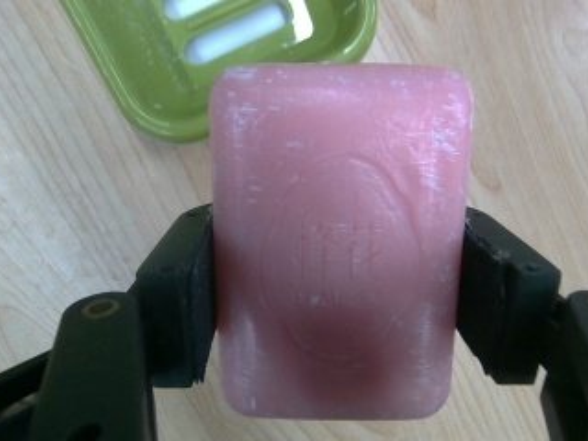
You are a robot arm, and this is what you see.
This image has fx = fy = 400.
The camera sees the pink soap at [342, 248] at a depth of 0.08 metres.
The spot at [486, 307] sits 0.08 metres from the camera.
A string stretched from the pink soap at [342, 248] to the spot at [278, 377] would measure 0.03 metres.
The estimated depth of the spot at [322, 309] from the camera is 0.08 metres.
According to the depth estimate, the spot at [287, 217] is 0.08 metres from the camera.
